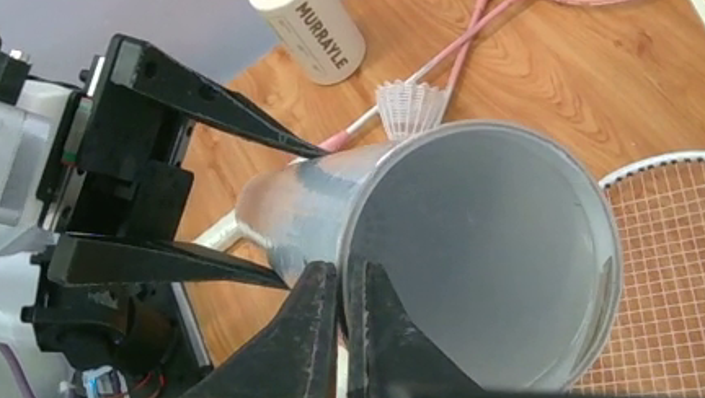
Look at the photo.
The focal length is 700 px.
farther one between the point at (164, 30) and the point at (273, 18): The point at (164, 30).
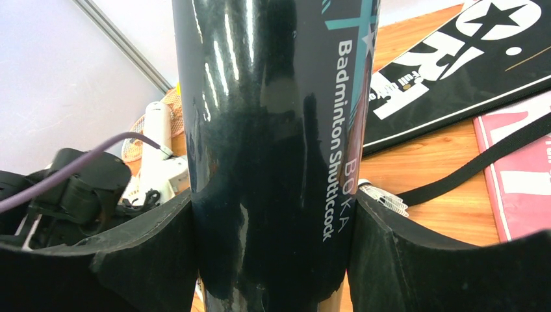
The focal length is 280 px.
farther one between the point at (275, 200) and the point at (134, 93): The point at (134, 93).
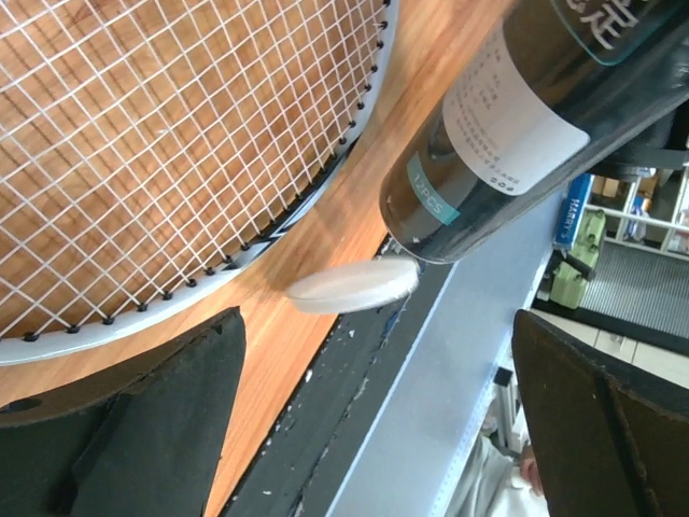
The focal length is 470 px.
farther one between the point at (366, 194) and the point at (402, 237): The point at (366, 194).
